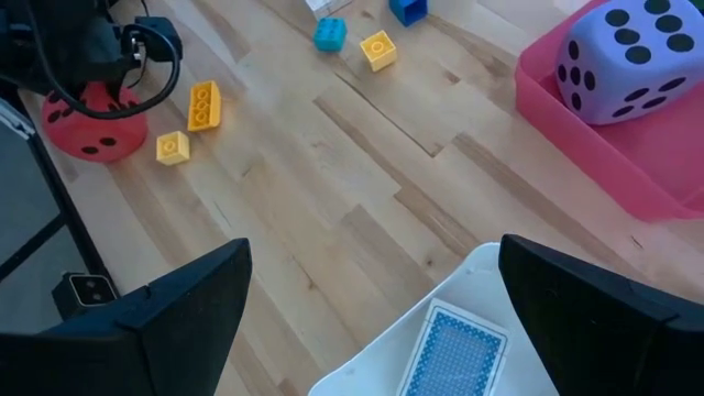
Question: What's the camera's distance to the blue-backed picture card at pixel (455, 363)? Give it in millimeters. A rough figure will do. Don't use digits.
Answer: Two hundred seventy-four millimetres.

Question: Does the yellow block at pixel (377, 45) stretch wider than 60 millimetres? Return a boolean.
Answer: False

